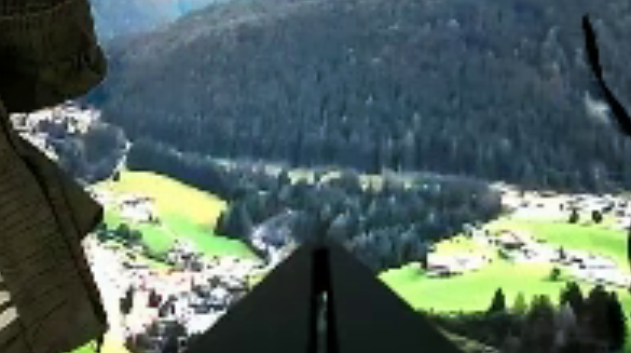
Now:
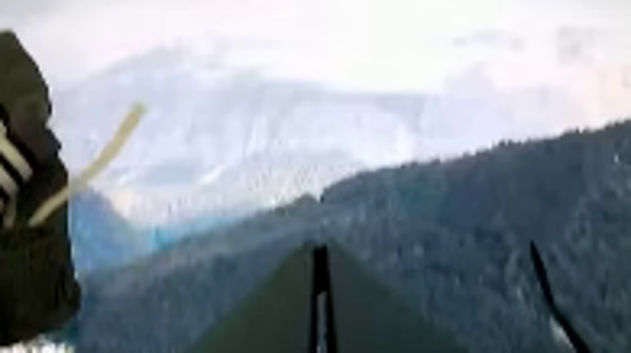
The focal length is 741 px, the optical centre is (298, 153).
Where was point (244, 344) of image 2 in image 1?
on the gripper
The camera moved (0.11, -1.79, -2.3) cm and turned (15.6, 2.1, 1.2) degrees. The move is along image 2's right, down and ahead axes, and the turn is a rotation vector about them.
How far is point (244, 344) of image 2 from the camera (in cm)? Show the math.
Match in image 1: it moves with the camera, so can't triangulate
Estimated depth ≈ 11.9 cm
